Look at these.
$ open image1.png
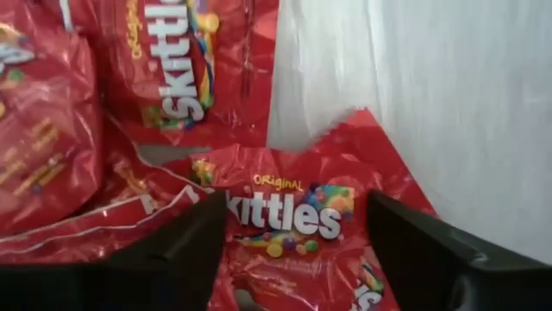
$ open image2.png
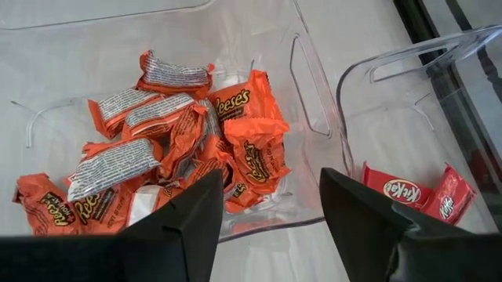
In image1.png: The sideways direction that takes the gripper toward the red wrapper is left.
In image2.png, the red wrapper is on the right.
